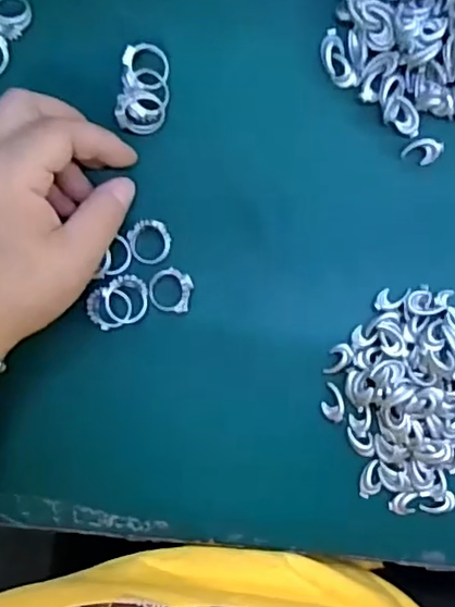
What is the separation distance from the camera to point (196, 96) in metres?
0.35

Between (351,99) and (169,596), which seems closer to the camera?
(169,596)

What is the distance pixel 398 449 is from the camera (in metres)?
0.32

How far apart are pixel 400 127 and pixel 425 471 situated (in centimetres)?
17.7

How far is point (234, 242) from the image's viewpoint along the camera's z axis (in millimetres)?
343

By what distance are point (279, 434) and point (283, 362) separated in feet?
0.13

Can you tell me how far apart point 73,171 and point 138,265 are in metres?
0.06

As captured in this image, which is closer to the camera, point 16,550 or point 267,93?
point 267,93

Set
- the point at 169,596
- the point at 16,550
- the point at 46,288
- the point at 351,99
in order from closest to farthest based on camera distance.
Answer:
the point at 169,596 < the point at 46,288 < the point at 351,99 < the point at 16,550

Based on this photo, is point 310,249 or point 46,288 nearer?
point 46,288

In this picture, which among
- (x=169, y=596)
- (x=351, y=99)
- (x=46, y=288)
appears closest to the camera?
(x=169, y=596)

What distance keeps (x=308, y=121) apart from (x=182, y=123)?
0.214ft

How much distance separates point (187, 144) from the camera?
1.133ft

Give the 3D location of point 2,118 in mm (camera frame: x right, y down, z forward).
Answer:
(-99, -81, 310)

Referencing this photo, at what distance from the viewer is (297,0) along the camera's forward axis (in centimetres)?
34.2

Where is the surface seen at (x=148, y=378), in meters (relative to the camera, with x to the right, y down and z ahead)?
(-0.042, 0.041, 0.343)

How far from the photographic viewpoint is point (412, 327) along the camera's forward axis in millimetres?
317

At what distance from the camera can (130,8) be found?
0.35m

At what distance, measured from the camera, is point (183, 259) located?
0.34 m

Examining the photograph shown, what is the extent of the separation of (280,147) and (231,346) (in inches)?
4.21

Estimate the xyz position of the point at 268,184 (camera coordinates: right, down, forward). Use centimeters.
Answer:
(2.2, -6.1, 34.3)

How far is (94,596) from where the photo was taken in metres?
0.25

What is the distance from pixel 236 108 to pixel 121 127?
0.06 meters
